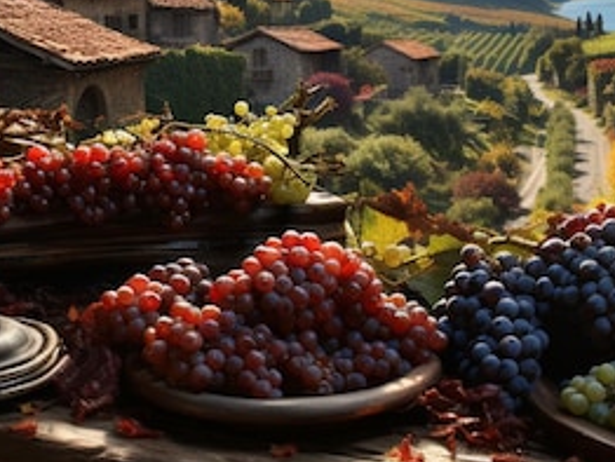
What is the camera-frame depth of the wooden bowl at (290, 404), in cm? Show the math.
Opposite edges: (132, 390), (438, 378)
True size across the line of sight ≈ 32.9 cm
Apparent size = √((438 − 132)² + (390 − 378)²) = 306 px
Focal length ≈ 1110 px
Depth = focal length × true size / apparent size = 1110 × 32.9 / 306 = 119.3 cm
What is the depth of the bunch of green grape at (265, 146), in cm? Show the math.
Opposite edges: (209, 114), (308, 199)
True size across the line of sight ≈ 23.0 cm
Apparent size = √((308 − 209)² + (199 − 114)²) = 130 px
Depth = focal length × true size / apparent size = 1110 × 23.0 / 130 = 196.4 cm
